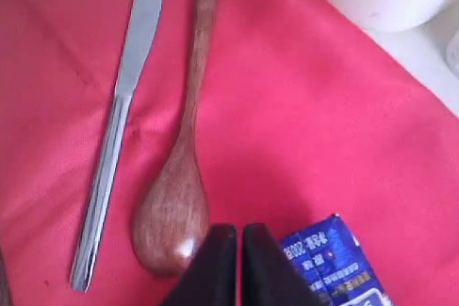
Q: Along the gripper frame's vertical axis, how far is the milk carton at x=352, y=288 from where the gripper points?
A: Move 54 millimetres down.
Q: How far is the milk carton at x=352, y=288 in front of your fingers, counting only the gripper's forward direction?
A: 52 millimetres from the fingertips.
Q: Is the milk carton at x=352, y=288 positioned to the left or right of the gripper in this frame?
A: Right.
